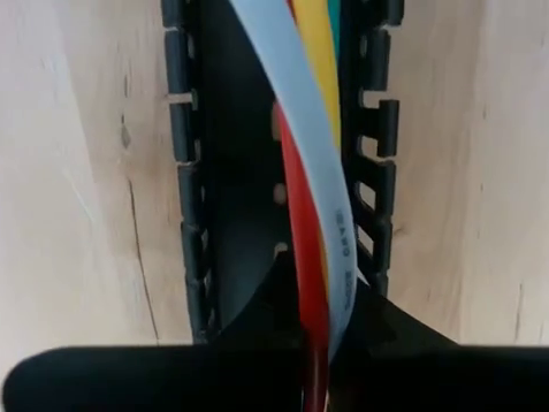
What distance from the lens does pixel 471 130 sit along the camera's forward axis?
4.92 inches

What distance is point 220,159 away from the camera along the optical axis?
0.115 metres

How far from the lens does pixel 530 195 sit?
13.4 centimetres

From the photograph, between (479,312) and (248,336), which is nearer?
(248,336)

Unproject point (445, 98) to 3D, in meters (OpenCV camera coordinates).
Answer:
(0.056, -0.035, 0.121)

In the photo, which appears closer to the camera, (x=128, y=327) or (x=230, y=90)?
(x=230, y=90)

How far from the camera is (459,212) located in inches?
5.28

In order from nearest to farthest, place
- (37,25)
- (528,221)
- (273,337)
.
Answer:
(273,337) → (37,25) → (528,221)

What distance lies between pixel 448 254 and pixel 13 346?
16.6 centimetres

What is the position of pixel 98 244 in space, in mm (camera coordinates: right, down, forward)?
(-61, 13, 128)

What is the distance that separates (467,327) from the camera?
0.149 metres

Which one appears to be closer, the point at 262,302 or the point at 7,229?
the point at 262,302

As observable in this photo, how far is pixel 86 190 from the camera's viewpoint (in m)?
0.122

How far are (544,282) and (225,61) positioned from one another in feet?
0.481

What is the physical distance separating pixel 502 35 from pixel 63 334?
0.182m

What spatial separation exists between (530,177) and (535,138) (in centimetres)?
1.4

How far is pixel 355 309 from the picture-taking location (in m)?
0.071

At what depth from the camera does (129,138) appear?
11.8cm

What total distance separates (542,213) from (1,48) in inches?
7.37

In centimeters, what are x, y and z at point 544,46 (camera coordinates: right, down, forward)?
(8.7, -5.1, 11.9)

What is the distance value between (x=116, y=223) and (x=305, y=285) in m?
0.082

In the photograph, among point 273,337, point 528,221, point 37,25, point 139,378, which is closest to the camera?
point 139,378

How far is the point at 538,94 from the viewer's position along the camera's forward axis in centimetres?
12.3
